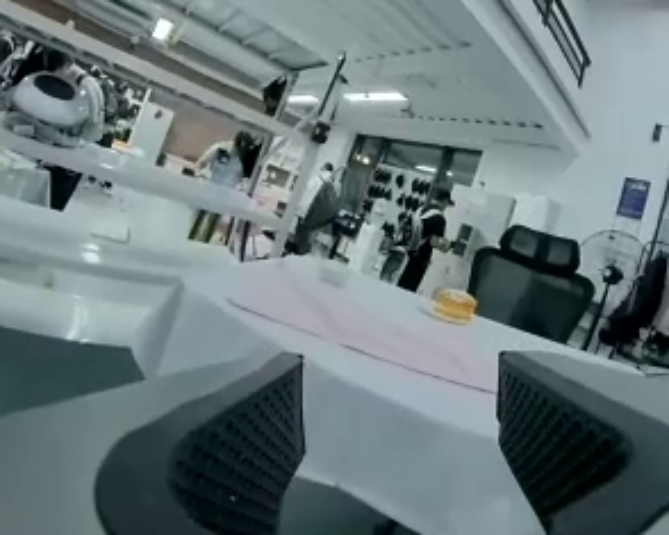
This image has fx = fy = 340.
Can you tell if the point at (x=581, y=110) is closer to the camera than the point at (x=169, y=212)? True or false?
True
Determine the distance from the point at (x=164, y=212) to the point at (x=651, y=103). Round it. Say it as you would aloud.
Six hundred three centimetres
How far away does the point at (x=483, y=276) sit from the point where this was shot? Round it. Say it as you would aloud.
One hundred forty-two centimetres
